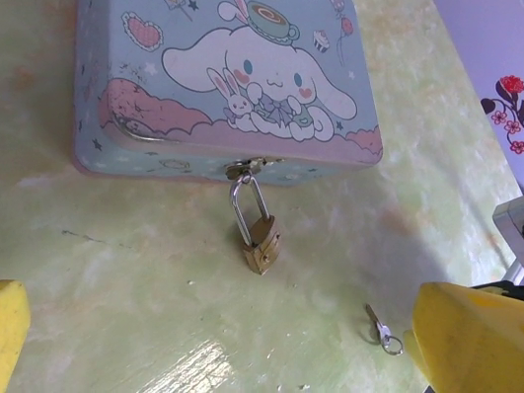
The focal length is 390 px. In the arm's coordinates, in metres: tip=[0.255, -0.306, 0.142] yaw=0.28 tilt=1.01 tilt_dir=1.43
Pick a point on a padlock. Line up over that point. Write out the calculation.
Padlock: at (262, 240)
Spot straight below the gripper: (83, 291)
Gap right in the picture ≈ 0.099 m
Gap up in the picture ≈ 0.033 m
Picture right, in the arm's axes = (cos(yaw), sin(yaw)) = (cos(0.28), sin(0.28)) = (0.961, 0.276)
Picture up, in the arm's axes = (-sin(yaw), cos(yaw)) = (-0.276, 0.961)
Move = gap right × picture right + gap up × picture up = 0.099 × (0.961, 0.276) + 0.033 × (-0.276, 0.961) = (0.086, 0.059) m
New position = tip + move = (0.255, -0.306) + (0.086, 0.059) = (0.341, -0.247) m
Length of the move = √(0.086² + 0.059²) = 0.104 m
Already lined up (within 0.02 m)? 0.104 ≥ 0.02, so no
